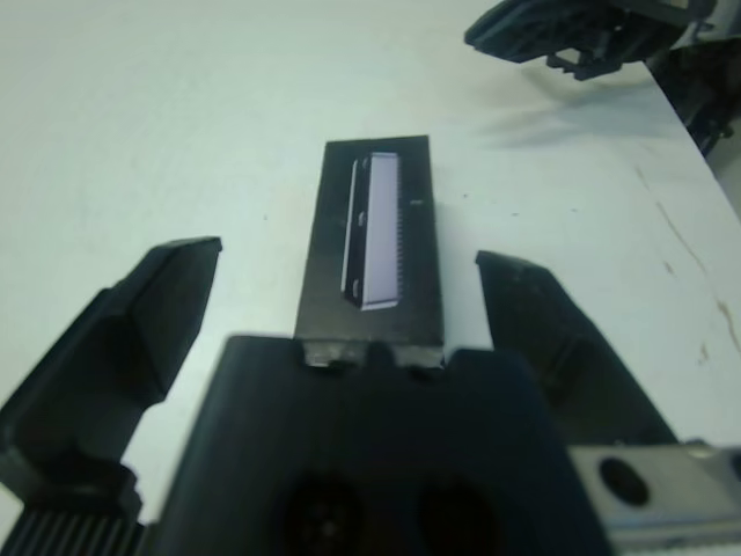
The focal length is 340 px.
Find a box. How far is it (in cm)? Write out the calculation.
Location: (372, 277)
Endpoints: (308, 251), (437, 251)
Size in the image = 437 - 308 = 129 px
True size: about 5.3 cm
Depth = focal length * true size / size in the image = 340 * 5.3 / 129 = 14.0 cm
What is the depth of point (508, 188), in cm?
21.8
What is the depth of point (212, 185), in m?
0.227
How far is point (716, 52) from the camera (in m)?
0.645
